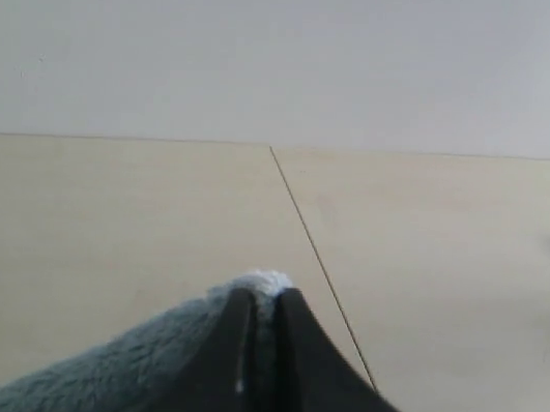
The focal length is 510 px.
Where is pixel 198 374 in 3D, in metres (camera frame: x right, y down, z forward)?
(-0.012, 0.026, 0.081)

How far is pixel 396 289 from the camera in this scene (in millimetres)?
698

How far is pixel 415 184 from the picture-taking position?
0.90m

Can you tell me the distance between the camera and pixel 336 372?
0.08 metres

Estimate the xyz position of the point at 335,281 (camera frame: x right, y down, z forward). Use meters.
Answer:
(0.079, 0.099, 0.678)

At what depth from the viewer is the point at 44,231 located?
0.61 m

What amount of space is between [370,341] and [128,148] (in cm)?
44.2

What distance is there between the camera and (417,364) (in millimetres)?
616

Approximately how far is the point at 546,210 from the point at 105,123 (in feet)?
2.57

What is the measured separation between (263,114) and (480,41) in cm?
36.6

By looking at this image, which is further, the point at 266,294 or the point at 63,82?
the point at 63,82

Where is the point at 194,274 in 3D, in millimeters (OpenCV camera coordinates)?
(-99, 84, 624)

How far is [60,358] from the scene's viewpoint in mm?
504

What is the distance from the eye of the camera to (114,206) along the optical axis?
0.67 meters

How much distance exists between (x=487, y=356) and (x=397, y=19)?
482mm

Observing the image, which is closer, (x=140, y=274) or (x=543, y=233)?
(x=140, y=274)

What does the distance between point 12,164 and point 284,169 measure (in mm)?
396

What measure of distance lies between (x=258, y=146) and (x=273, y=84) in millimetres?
119

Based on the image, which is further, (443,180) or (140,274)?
(443,180)

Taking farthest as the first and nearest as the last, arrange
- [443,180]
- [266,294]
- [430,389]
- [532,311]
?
[443,180]
[532,311]
[430,389]
[266,294]

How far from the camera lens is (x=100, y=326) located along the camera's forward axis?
540 millimetres

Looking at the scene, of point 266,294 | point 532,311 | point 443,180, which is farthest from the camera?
point 443,180

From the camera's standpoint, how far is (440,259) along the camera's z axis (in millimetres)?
768
